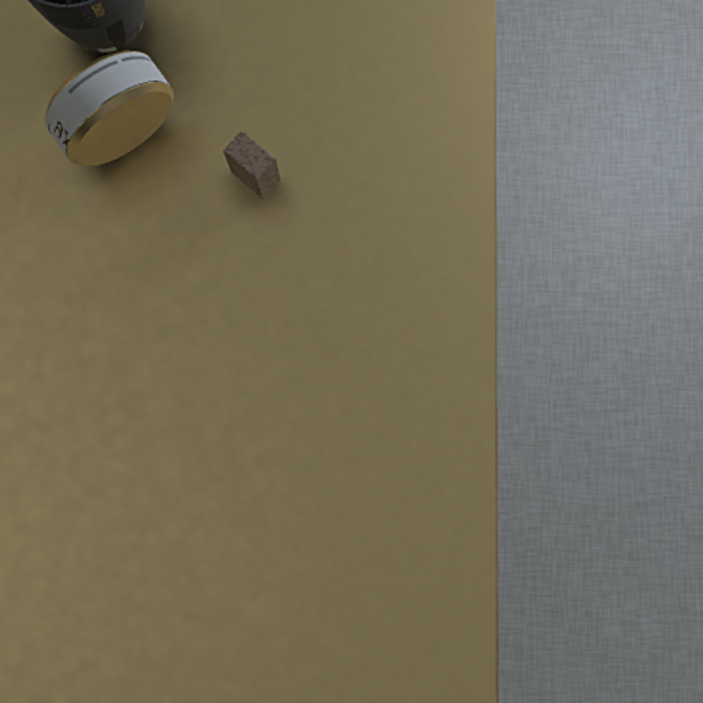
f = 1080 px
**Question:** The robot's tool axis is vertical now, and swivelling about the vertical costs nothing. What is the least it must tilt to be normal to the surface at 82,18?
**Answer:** 87 deg

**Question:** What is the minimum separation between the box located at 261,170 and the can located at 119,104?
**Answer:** 5 centimeters

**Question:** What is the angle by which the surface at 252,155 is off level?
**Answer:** 0 deg

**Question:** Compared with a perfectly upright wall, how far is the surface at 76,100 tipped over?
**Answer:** 69 deg

